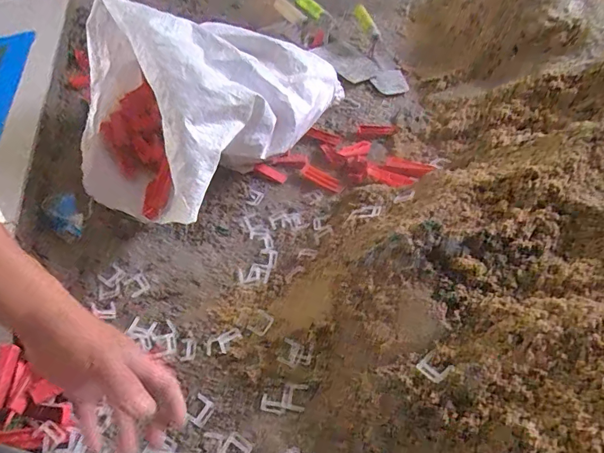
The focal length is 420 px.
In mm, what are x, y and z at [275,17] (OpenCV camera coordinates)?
(-63, -497, 1000)

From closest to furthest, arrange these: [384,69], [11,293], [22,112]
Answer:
[11,293], [22,112], [384,69]

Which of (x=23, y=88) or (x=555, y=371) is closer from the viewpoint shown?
(x=555, y=371)

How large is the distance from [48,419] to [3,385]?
0.069 m

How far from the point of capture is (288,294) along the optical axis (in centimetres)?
58.6

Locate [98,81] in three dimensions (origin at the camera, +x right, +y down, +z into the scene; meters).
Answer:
(-0.315, -0.225, 0.651)

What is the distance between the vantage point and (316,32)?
101.5 centimetres

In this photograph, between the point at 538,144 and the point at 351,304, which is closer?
the point at 351,304

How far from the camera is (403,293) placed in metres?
0.495

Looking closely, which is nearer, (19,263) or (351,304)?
(19,263)

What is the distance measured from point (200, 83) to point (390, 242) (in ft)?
1.030

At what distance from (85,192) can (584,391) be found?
71.3 cm

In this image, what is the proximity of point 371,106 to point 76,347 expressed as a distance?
70.9 centimetres

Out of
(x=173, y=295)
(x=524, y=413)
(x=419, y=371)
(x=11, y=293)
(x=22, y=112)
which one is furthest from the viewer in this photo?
(x=22, y=112)

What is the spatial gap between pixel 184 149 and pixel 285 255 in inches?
8.70

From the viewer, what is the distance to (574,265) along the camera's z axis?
0.487 m

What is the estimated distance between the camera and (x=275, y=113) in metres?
0.657

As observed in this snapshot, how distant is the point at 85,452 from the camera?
0.476 meters

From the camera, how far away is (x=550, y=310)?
0.447m

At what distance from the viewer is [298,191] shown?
0.731 metres

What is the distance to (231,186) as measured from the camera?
0.737m

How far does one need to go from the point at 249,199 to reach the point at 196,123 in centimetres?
21.2

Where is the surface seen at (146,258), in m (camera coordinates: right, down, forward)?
(-0.245, 0.050, 0.661)
